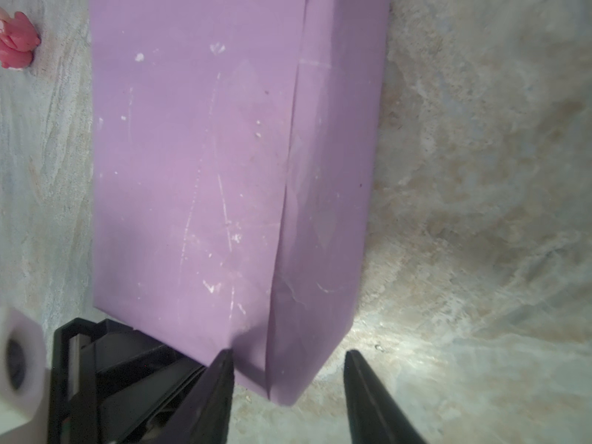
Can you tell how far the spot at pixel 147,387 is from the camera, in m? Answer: Roughly 0.130m.
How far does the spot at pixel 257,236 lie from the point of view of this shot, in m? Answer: Roughly 0.089m.
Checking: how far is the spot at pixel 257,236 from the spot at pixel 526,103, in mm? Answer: Roughly 135mm.
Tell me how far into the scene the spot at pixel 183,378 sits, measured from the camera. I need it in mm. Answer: Roughly 139mm.
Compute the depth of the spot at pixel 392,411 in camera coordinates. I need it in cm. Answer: Roughly 6.5cm.
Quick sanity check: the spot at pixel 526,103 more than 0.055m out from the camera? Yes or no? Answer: Yes.
